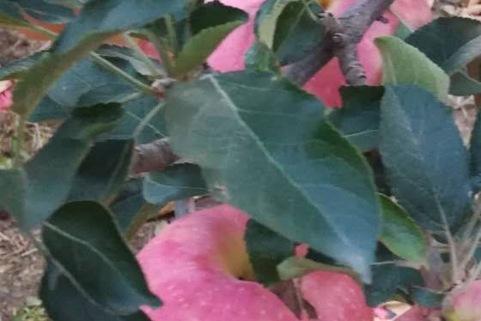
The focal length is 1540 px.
- From the camera, how far is the dark green leaf at (278,160) in cm?
- Depth: 36.0 centimeters.
